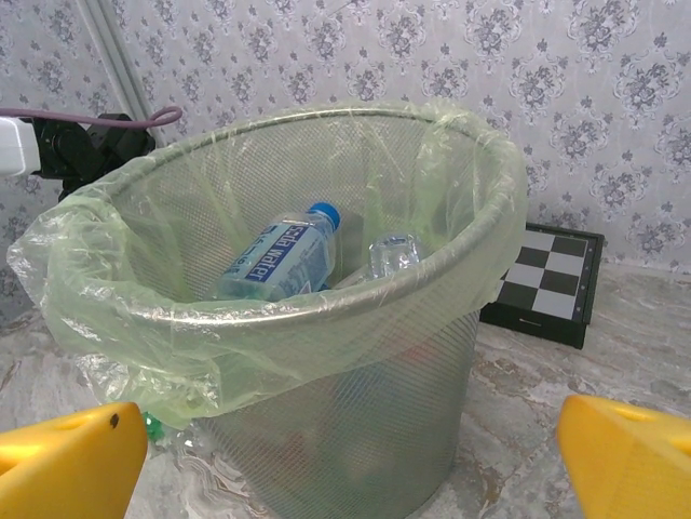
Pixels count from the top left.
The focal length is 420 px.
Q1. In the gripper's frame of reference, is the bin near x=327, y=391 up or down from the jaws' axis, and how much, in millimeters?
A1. 73 mm down.

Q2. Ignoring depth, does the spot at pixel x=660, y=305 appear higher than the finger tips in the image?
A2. Yes.

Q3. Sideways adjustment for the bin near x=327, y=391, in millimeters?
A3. 10 mm to the left.

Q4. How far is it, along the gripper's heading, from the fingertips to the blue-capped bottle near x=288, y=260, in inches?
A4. 8.3 in.

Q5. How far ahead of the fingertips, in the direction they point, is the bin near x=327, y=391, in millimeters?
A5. 89 mm.

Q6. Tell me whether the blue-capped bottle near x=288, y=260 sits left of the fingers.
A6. Yes.

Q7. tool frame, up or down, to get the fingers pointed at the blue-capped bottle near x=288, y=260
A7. Down.

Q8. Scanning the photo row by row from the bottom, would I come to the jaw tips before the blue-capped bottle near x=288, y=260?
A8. Yes.

